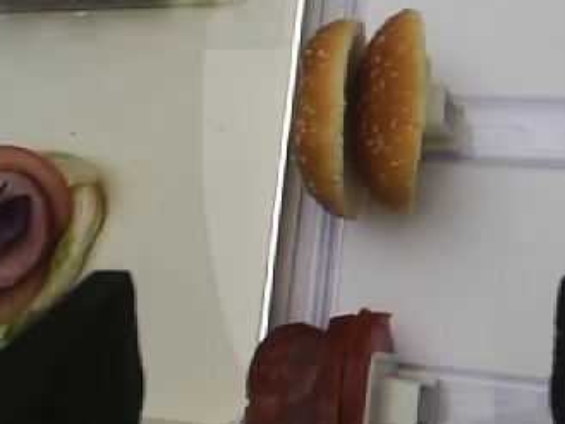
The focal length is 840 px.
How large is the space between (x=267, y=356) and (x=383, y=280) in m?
0.075

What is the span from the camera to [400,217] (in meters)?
0.412

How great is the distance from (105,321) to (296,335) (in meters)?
0.266

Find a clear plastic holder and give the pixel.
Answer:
(533,127)

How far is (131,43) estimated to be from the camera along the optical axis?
48.3cm

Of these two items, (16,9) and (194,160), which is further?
(16,9)

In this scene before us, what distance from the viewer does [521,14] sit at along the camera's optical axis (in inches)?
16.21

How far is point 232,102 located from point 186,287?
0.329ft

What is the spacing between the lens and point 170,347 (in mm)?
438

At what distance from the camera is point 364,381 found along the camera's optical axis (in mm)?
343

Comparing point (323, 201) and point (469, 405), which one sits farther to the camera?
point (469, 405)

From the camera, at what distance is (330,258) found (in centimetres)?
42.0

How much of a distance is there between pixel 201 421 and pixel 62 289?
10.1 centimetres

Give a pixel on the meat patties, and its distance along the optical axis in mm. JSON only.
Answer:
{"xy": [318, 392], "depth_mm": 356}

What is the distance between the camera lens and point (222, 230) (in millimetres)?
441

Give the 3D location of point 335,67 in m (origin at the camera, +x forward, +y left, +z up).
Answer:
(0.337, -0.021, 0.058)

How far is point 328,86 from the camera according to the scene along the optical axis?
335mm

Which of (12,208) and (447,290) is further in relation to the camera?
(12,208)

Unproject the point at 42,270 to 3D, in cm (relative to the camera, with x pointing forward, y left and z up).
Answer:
(44.4, 12.1, -2.8)

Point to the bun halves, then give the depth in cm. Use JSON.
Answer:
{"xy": [361, 114], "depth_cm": 36.0}
